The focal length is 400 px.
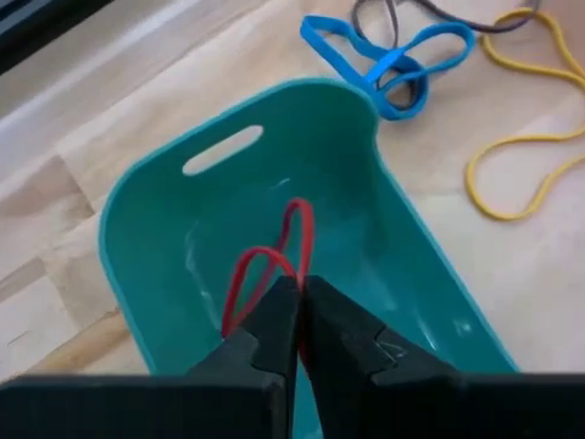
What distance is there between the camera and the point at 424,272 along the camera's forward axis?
0.526 ft

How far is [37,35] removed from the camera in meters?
0.20

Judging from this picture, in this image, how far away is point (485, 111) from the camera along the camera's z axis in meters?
0.20

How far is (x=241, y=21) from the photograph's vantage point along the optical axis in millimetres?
206

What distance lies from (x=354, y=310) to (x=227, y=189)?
0.342 ft

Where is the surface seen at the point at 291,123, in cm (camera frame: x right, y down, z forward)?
(-0.1, -3.6, 15.0)

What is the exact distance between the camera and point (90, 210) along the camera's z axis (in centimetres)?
18.7

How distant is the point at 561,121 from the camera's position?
0.643ft

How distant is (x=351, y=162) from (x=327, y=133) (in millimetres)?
19

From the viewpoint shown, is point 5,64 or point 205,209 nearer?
point 205,209

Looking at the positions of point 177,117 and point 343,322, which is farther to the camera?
point 177,117

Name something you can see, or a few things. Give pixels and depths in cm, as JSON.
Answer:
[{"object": "teal basket", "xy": [406, 264], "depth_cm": 17.0}]

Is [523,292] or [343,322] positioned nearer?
[343,322]

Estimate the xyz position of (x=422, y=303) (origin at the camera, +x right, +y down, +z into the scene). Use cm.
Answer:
(5.5, 3.6, 17.2)

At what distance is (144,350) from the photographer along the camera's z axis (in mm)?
117

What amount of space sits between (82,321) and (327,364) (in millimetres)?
145

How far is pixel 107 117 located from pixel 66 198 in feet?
0.15

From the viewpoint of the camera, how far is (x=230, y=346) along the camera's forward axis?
0.07 m
